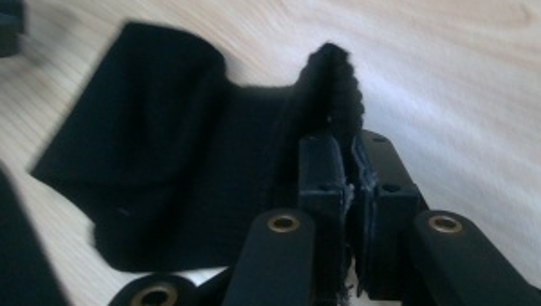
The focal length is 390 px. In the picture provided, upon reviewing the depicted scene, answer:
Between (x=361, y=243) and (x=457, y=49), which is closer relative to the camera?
(x=361, y=243)

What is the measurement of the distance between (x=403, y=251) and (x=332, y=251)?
14mm

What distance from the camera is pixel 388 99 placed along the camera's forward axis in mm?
154

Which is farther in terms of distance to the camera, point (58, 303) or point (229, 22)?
point (229, 22)

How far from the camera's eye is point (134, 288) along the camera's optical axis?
0.063 m

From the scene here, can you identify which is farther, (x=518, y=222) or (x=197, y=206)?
(x=197, y=206)

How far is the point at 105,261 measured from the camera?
16.5cm

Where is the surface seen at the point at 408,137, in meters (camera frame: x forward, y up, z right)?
(0.146, 0.006, 0.053)

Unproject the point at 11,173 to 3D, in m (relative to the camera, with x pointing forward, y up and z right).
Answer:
(0.201, -0.010, -0.125)

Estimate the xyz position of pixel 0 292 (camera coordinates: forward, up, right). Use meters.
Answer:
(0.173, -0.058, -0.111)

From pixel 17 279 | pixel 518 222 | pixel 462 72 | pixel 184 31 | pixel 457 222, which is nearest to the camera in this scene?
pixel 457 222

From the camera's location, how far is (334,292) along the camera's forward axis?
7.9 cm

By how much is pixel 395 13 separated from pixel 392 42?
0.016 meters

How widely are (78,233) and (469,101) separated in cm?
17.0

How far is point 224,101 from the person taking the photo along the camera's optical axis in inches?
6.93

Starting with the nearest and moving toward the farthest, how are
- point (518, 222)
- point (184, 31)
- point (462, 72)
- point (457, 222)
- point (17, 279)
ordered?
point (457, 222) → point (518, 222) → point (462, 72) → point (17, 279) → point (184, 31)

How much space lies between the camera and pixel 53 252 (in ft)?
0.576

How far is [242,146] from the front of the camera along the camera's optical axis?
0.163m

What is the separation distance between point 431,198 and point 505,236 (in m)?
0.026

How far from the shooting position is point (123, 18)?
22.0 centimetres

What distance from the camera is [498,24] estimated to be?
15.1cm

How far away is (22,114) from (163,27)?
0.289 feet

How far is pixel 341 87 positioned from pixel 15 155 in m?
0.178
